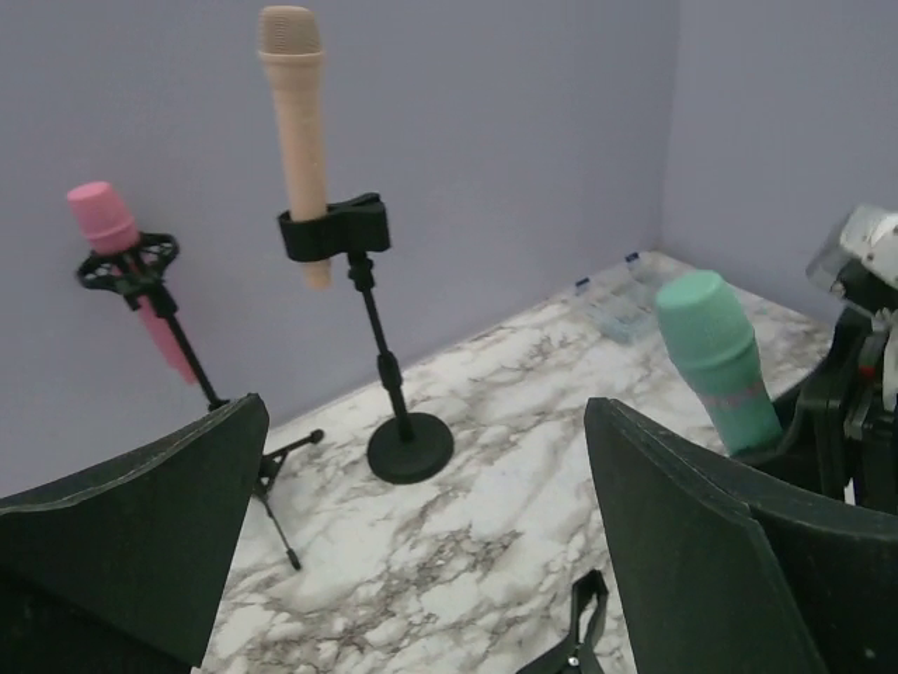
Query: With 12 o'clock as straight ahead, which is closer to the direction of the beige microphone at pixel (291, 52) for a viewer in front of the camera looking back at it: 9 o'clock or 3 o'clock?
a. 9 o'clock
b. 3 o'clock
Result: b.
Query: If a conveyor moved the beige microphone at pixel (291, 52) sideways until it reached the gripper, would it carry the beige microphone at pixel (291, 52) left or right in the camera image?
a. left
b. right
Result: b.
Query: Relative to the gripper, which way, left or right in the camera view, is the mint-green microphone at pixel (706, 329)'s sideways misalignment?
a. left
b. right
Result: b.
